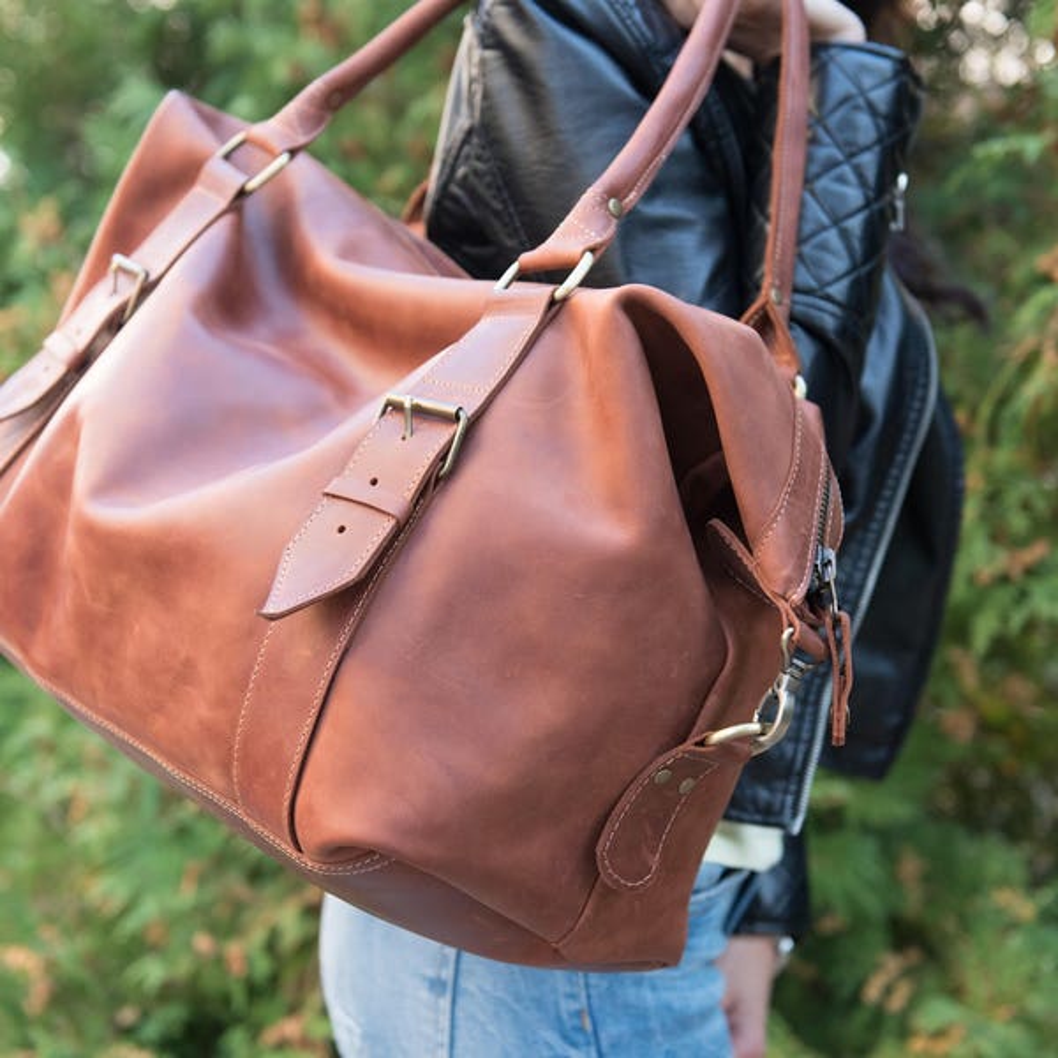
Can you estimate how wide the zipper pull near (834, 640) actually is? Answer in a sentence.
Answer:
A grasp on the zipper pull near (834, 640) requires a jaw opening of about 1.2 centimetres.
Quick one: depth of the zipper pull near (834, 640)? Answer in a sentence.
Answer:
Looking through the camera, the zipper pull near (834, 640) is about 90.3 centimetres away.
How far is it from the zipper pull near (834, 640) over to the blue jeans near (521, 1002)? Answer in a sentence.
Answer:
The real-world distance between the zipper pull near (834, 640) and the blue jeans near (521, 1002) is approximately 30.6 centimetres.
Measure longest side of the zipper pull near (834, 640). Answer in a sentence.
Answer:
From one end to the other, the zipper pull near (834, 640) is roughly 10.3 centimetres.
Please report the distance between the lens and the blue jeans. Tell me briefly.
Answer:
The camera depth at the blue jeans is 103.2 centimetres.
